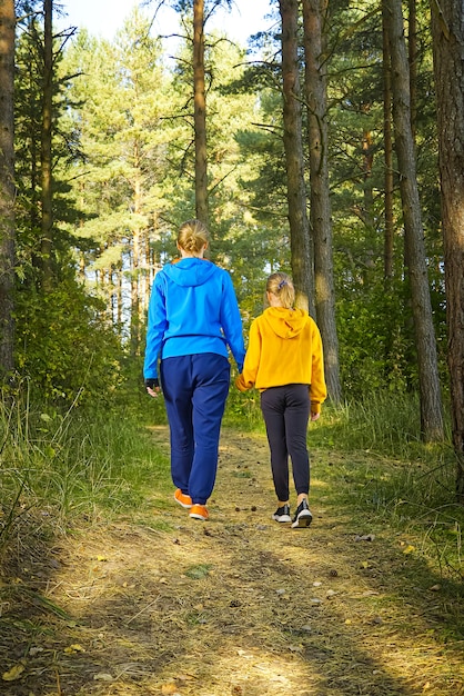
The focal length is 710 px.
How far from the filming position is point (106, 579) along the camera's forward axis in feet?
12.1

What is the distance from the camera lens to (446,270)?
15.8ft

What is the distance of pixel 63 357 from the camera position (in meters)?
8.89

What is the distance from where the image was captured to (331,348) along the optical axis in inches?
486

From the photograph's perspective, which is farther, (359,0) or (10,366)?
(359,0)

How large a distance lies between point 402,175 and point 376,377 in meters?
4.64

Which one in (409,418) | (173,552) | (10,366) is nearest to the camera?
(173,552)

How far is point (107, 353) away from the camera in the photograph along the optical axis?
33.3 ft

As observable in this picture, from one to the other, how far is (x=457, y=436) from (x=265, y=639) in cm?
217

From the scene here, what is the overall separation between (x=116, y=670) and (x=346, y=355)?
11270 millimetres

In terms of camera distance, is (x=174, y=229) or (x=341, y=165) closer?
(x=341, y=165)

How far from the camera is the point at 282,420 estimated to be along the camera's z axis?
215 inches

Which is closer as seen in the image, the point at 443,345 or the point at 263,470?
the point at 263,470

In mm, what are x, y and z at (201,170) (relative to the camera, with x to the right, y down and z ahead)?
(-673, -3903, 15570)

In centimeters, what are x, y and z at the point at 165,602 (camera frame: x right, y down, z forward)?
(-33, 127, 354)

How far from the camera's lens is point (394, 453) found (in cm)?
834

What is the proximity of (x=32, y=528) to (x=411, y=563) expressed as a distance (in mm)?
2173

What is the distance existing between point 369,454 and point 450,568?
15.4ft

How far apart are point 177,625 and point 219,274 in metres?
2.84

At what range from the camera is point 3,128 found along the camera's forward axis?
8250mm

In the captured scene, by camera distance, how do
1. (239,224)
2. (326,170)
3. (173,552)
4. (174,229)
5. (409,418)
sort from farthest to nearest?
1. (239,224)
2. (174,229)
3. (326,170)
4. (409,418)
5. (173,552)

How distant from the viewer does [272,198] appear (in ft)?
86.4

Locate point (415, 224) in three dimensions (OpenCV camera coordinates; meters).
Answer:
(2.35, -1.58, 9.04)
